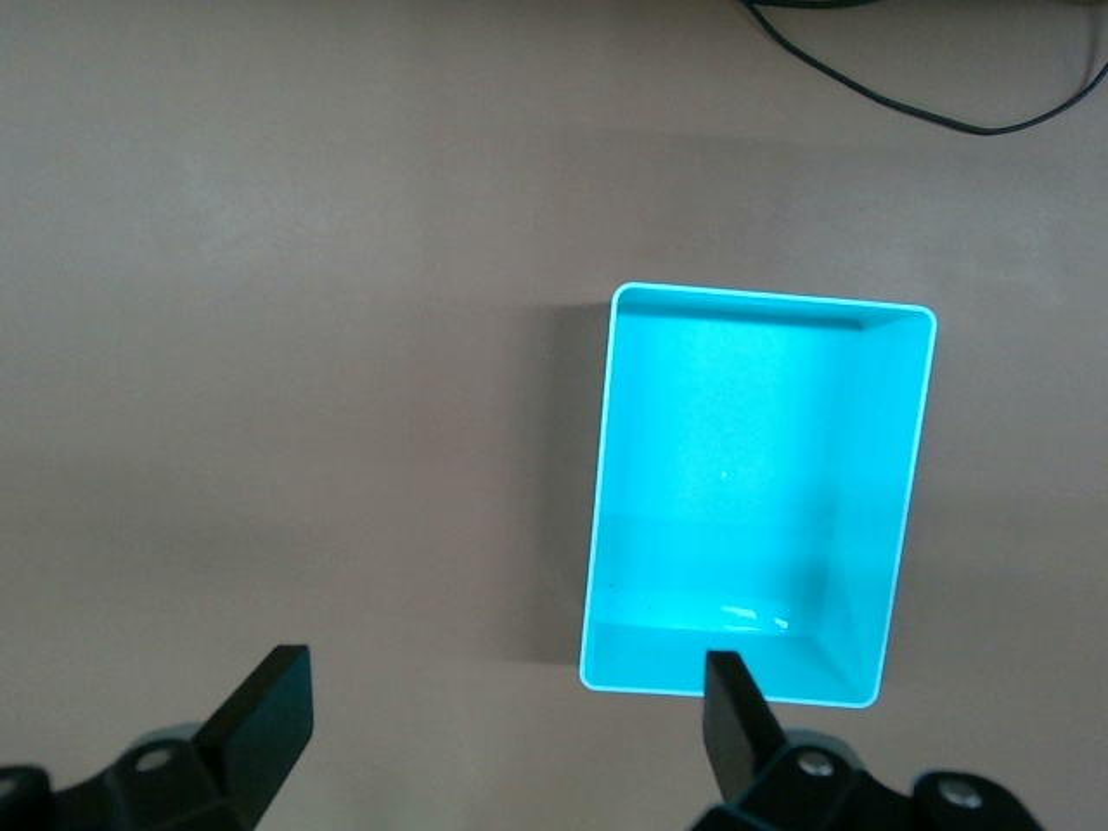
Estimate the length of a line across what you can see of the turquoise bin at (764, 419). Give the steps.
Actual size ≈ 24.2 cm
Opposite edges: (597, 483), (908, 511)
Size in pixels = √((908 - 597)² + (511 - 483)²) = 312 px
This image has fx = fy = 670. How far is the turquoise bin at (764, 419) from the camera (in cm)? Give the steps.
Distance = focal length · actual size / size in pixels = 670 · 24.2 / 312 = 52.0 cm
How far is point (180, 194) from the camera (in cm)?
54.7
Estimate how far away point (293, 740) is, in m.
0.140
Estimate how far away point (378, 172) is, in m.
0.544
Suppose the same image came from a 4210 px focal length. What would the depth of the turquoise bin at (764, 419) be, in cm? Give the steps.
Distance = focal length · actual size / size in pixels = 4210 · 24.2 / 312 = 326.5 cm
